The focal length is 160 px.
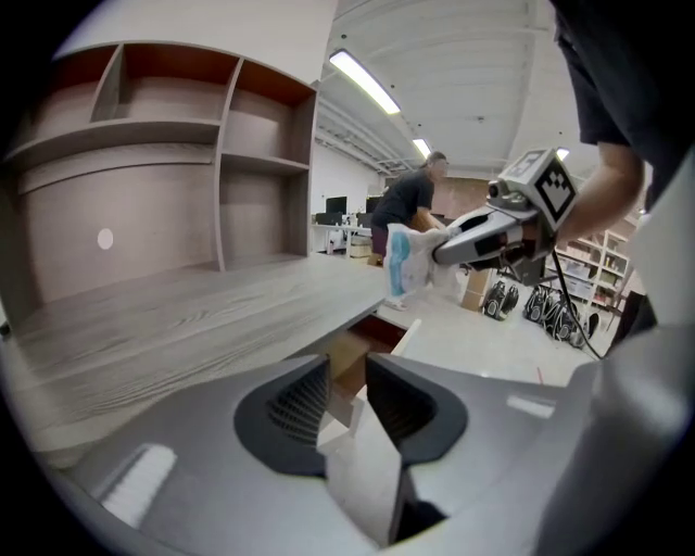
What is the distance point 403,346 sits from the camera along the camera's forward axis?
231mm

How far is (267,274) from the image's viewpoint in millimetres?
334

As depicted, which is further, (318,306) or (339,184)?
(339,184)

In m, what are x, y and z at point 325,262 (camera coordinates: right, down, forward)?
(-0.067, -0.040, 0.474)

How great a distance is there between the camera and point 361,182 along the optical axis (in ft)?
16.308

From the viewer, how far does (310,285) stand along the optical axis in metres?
0.294

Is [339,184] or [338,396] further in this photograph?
[339,184]

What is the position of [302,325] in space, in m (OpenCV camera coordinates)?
(-0.052, 0.056, 0.177)

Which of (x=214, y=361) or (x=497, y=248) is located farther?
(x=497, y=248)

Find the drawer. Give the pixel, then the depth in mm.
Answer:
(380,333), 359 mm

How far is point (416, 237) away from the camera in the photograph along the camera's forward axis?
0.186 metres

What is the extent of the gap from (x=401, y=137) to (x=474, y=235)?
4543mm

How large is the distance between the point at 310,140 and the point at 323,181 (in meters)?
4.181

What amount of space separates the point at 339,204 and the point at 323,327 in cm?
363.7

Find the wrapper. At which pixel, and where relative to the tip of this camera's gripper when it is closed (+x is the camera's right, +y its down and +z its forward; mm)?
(401, 264), offset (57, -67, 83)

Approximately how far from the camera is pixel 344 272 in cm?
38.7

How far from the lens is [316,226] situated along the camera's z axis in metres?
3.805

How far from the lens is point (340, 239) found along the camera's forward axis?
489.1 centimetres

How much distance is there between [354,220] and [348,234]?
0.342 meters
